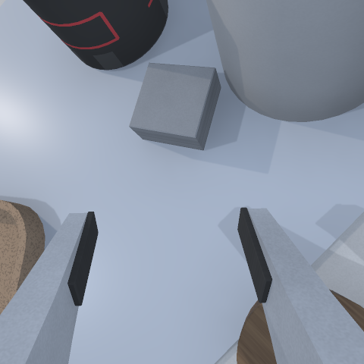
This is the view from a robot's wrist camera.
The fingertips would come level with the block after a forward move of 6.7 cm.
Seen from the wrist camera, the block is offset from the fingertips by 0.6 cm to the right.
